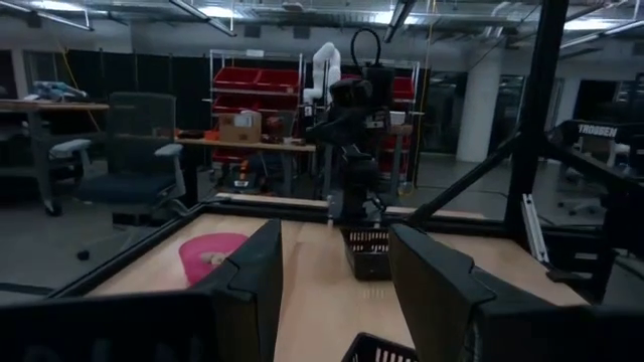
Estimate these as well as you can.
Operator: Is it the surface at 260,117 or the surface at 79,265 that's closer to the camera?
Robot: the surface at 79,265
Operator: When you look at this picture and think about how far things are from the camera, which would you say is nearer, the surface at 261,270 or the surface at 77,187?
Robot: the surface at 261,270
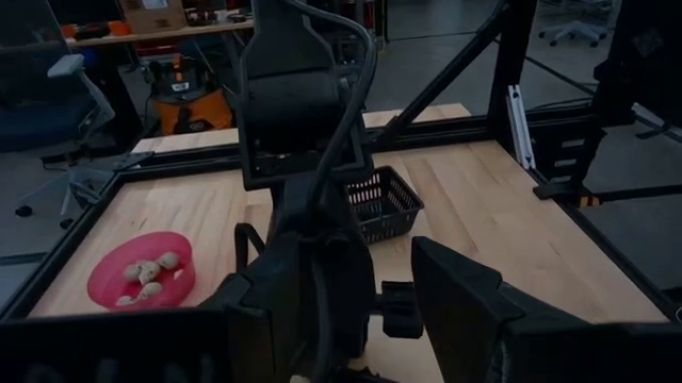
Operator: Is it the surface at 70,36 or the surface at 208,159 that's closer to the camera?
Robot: the surface at 208,159
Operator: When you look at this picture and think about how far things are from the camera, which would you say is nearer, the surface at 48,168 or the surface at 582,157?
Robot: the surface at 582,157
